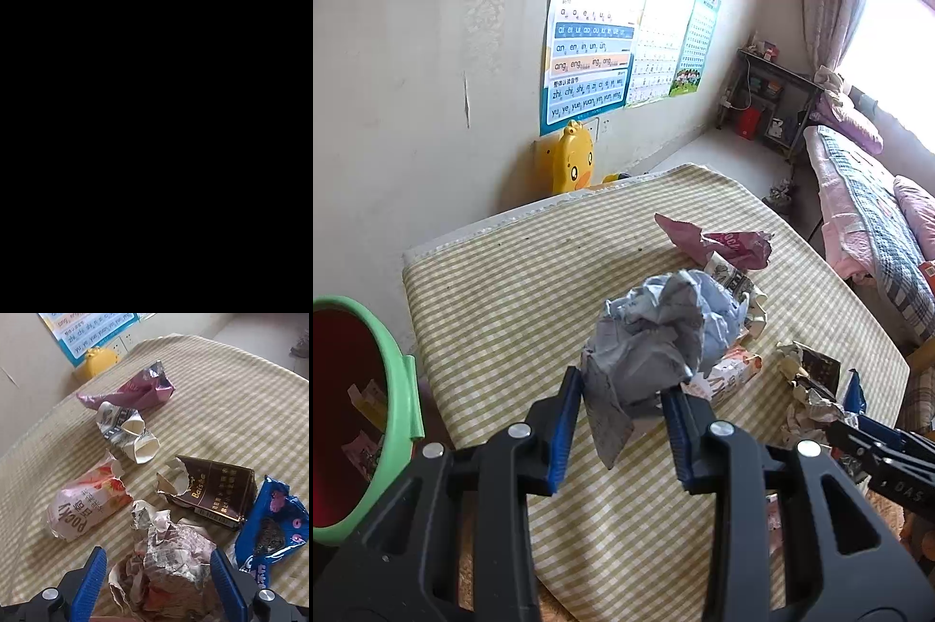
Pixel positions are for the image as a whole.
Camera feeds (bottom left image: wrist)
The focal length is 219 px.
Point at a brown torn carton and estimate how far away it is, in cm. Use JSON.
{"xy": [214, 490], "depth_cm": 18.1}
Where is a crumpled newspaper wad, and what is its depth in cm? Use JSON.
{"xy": [172, 572], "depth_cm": 11.2}
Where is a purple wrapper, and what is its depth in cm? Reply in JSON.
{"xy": [136, 392], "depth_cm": 26.2}
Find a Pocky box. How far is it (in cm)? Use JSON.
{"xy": [86, 507], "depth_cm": 20.0}
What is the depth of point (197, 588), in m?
0.11
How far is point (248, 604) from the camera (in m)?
0.07
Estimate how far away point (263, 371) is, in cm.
25.0
